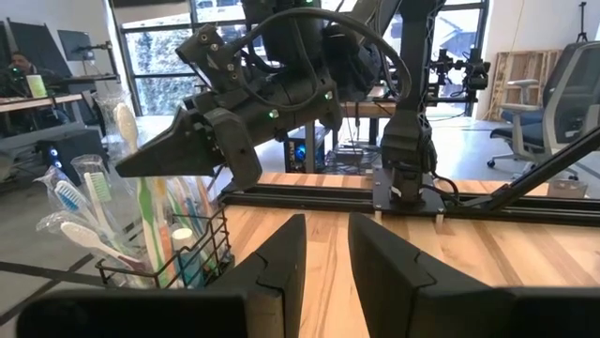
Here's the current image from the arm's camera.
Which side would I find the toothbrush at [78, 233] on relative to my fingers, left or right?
left

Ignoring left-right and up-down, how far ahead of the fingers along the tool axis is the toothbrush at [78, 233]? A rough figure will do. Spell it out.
twelve centimetres

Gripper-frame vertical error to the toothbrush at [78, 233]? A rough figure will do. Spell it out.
down: eight centimetres

